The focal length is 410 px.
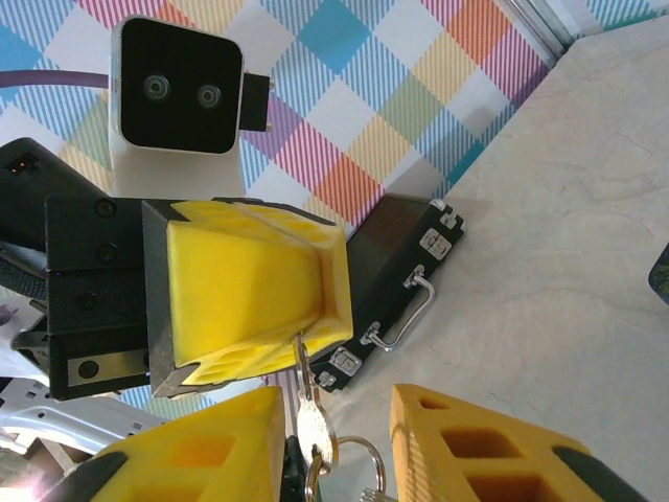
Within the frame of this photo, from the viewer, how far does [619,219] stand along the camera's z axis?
1.223 feet

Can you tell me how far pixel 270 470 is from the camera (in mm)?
75

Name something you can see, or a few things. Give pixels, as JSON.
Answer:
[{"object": "key", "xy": [310, 418]}]

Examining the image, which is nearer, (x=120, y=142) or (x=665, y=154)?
(x=120, y=142)

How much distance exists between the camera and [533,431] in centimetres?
6.8

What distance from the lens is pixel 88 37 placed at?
584 millimetres

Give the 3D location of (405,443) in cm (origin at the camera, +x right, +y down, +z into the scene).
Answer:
(1.4, 3.4, 7.3)

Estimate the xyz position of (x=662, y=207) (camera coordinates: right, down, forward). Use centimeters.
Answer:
(28.3, -3.8, 34.6)

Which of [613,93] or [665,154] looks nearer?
[665,154]

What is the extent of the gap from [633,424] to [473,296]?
0.704 feet

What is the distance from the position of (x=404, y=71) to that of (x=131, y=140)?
0.627 metres

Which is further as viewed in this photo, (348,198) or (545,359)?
(348,198)

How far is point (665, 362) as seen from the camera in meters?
0.275

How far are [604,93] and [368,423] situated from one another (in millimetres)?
494

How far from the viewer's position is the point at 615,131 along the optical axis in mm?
448

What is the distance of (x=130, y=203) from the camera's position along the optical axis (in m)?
0.138

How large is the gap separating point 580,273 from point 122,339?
37.8 centimetres

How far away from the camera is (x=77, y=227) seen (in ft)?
0.426
